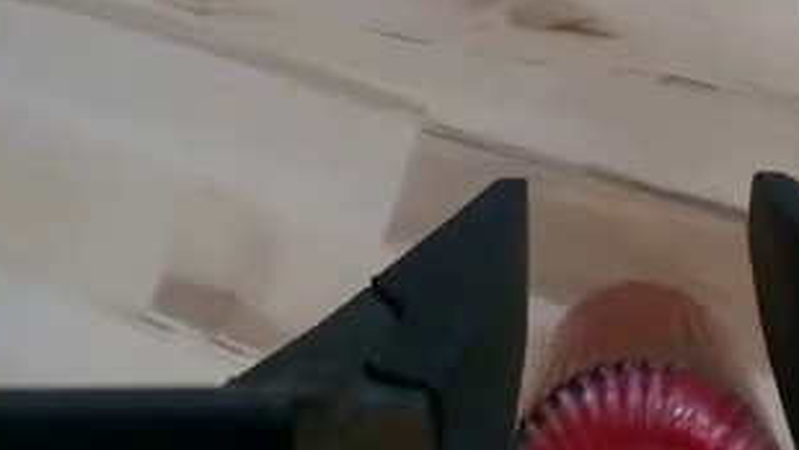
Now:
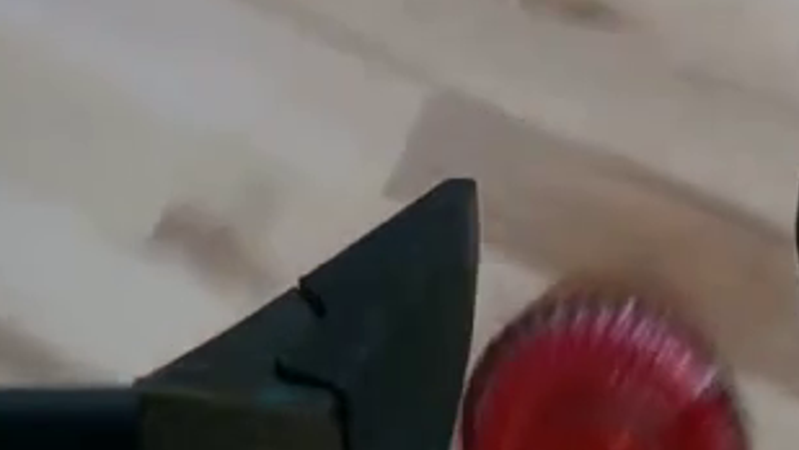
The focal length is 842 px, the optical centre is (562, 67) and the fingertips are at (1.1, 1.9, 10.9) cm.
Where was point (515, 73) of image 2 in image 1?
[504, 97]
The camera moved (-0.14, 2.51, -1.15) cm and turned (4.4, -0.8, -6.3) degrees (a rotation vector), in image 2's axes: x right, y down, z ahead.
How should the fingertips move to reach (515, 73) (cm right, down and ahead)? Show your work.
Match in image 1: (504, 97)
Lens distortion: small
Corrected for the turn = (504, 97) rotated by (-4.4, 0.8, 6.3) degrees = (509, 156)
Disparity in y = 156 - 73 = 83 px
Pixels from centre = 156 - 67 = 89 px
Depth = (focal length · move down - pixels from centre · move ahead) / disparity = (842 · 2.51 - 89 · (-1.15)) / 83 = (2113.42 - (-102.35)) / 83 = 2215.77 / 83 = 26.7 cm
Right of the camera = (x - centre x) · depth / focal length = (515 - 562) · 26.7 / 842 = -1.5 cm
Down from the camera = (y - centre y) · depth / focal length = (73 - 67) · 26.7 / 842 = 0.2 cm
From the fingertips = (right, down, depth) - fingertips = (-1.5, 0.2, 26.7) - (1.1, 1.9, 10.9) = (-2.6, -1.7, 15.8) cm
Is that point where the fingertips would close? no
